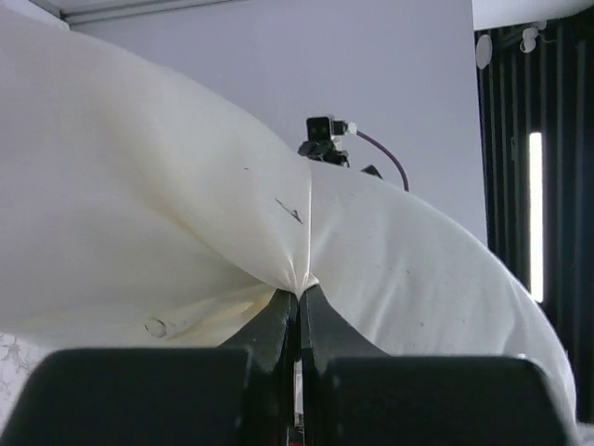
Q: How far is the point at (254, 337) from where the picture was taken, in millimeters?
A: 76
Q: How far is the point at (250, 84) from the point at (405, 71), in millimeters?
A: 364
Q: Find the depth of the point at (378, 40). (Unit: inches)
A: 32.7
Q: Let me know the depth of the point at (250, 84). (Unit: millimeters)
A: 852
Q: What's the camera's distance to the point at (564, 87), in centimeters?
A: 190.2
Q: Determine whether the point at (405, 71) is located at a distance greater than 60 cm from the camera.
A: Yes
